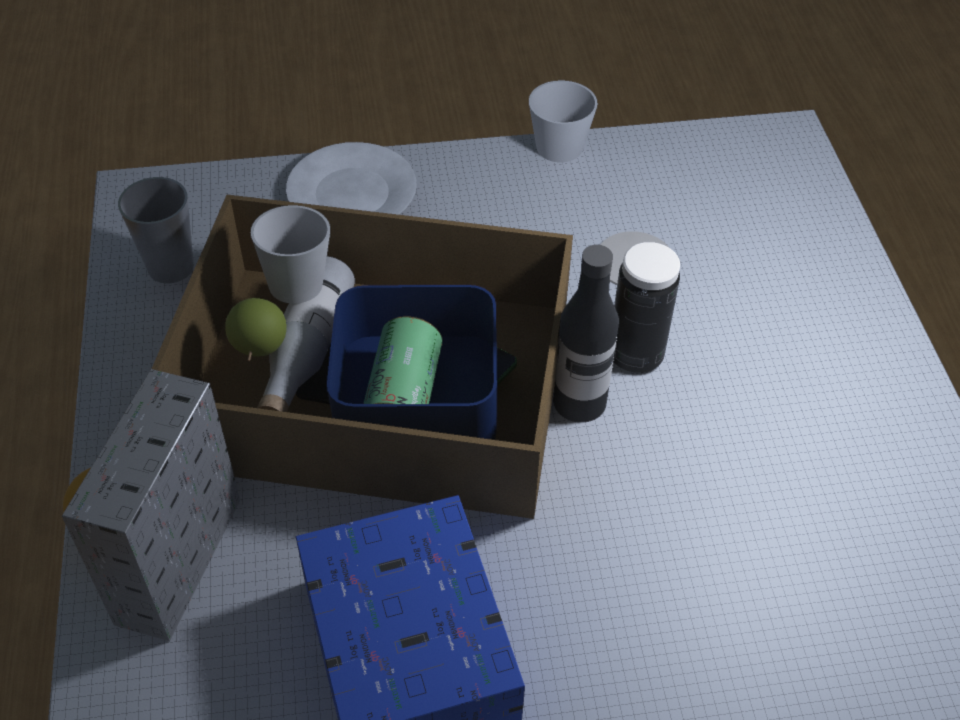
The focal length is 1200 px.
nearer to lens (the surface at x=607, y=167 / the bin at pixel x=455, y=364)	the bin at pixel x=455, y=364
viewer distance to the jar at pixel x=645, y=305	1.3 m
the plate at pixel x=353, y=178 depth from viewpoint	1.6 m
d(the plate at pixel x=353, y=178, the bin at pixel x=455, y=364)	0.4 m
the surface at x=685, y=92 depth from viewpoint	3.1 m
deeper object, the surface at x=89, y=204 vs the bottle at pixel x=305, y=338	the surface at x=89, y=204
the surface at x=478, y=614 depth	1.1 m
